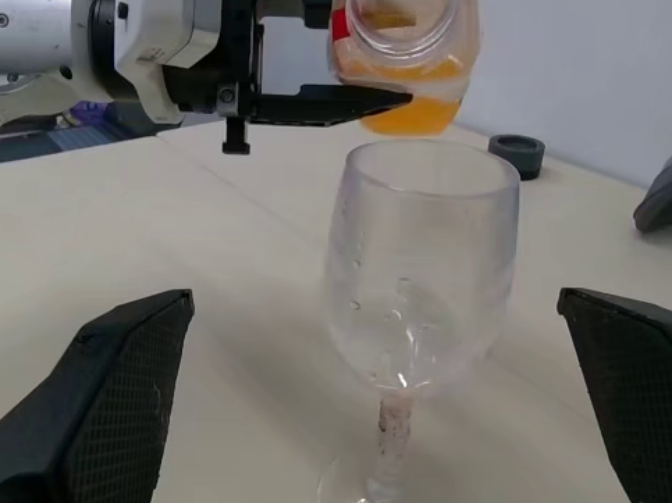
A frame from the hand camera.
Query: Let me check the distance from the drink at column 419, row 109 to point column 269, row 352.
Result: about 0.186 metres
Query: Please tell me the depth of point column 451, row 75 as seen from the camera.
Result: about 0.214 metres
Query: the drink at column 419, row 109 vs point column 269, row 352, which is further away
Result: point column 269, row 352
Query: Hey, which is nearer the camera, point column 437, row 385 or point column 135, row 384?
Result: point column 135, row 384
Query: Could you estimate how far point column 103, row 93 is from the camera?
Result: about 0.241 metres
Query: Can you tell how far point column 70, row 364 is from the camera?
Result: about 0.069 metres
